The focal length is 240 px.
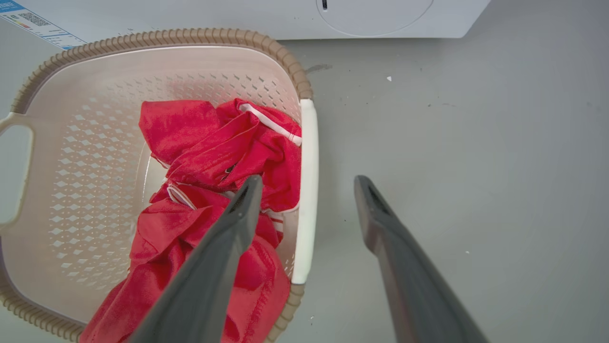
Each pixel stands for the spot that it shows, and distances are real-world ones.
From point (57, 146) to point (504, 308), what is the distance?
567 millimetres

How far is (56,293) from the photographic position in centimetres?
22.0

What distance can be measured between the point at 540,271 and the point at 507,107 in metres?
0.21

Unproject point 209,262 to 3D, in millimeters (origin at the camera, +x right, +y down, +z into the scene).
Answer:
(-31, 32, 80)

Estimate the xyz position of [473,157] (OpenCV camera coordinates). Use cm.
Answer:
(21.7, -1.4, 29.2)

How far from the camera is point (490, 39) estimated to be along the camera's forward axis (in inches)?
11.96

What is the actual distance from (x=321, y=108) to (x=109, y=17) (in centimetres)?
32.4

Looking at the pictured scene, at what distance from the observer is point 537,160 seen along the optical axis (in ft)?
0.92

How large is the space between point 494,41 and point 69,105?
1.783ft

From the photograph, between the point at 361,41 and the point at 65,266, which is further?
the point at 361,41

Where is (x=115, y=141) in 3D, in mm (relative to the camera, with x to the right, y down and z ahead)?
(-267, -38, 331)

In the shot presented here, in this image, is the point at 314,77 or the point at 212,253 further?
the point at 314,77

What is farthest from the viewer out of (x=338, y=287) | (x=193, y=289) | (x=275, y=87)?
(x=338, y=287)

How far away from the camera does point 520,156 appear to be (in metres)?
0.28

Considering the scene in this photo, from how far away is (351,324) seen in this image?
288mm

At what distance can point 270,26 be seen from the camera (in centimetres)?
31.7

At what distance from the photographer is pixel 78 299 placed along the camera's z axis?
0.731ft

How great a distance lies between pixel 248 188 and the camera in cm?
11.3

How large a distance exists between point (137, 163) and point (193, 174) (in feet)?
0.52

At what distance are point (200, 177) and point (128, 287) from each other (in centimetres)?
12.6

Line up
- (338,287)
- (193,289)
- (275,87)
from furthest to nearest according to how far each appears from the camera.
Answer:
(338,287) > (275,87) > (193,289)

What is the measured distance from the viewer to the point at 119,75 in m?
0.26
